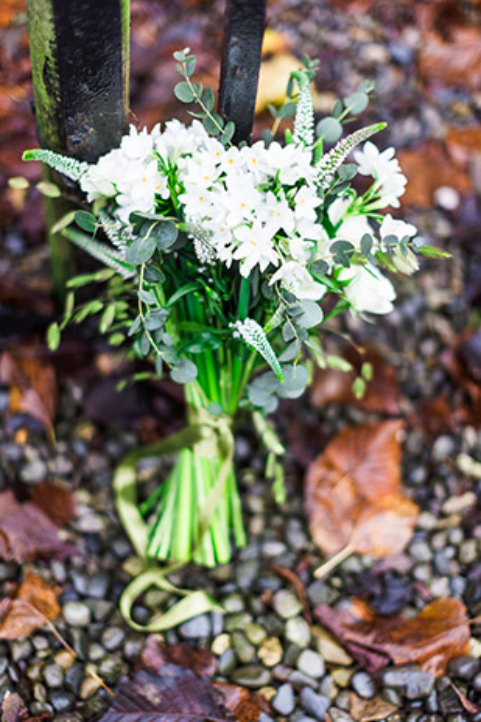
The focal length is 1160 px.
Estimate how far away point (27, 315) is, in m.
0.996
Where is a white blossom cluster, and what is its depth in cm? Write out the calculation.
Location: (254, 204)
Opposite edges: (101, 157), (413, 257)
Apparent span = √((413 - 101)² + (257 - 157)²) = 328 px
True span ≈ 20.9 cm
Depth = focal length · true span / apparent span = 1160 · 20.9 / 328 = 73.9 cm
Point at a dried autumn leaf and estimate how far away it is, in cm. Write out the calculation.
Location: (400, 635)
Opposite edges: (319, 621), (469, 638)
Apparent span = √((469 - 319)² + (638 - 621)²) = 151 px
True span ≈ 11.5 cm
Depth = focal length · true span / apparent span = 1160 · 11.5 / 151 = 88.3 cm
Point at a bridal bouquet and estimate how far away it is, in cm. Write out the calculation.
Location: (234, 277)
Opposite edges: (168, 557), (308, 63)
Apparent span = √((308 - 168)² + (557 - 63)²) = 513 px
True span ≈ 34.6 cm
Depth = focal length · true span / apparent span = 1160 · 34.6 / 513 = 78.2 cm
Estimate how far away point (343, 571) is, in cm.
94.6
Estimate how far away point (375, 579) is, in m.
0.936
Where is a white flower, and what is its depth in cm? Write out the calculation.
Location: (368, 290)
Opposite edges: (343, 268), (391, 308)
Apparent span = √((391 - 343)² + (308 - 268)²) = 62 px
True span ≈ 4.4 cm
Depth = focal length · true span / apparent span = 1160 · 4.4 / 62 = 82.3 cm
